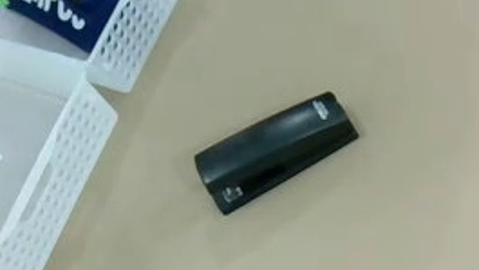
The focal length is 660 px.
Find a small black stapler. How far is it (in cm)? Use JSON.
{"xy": [255, 158], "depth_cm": 45.7}
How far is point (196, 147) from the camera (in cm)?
53.6
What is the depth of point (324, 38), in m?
0.516
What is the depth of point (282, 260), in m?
0.465
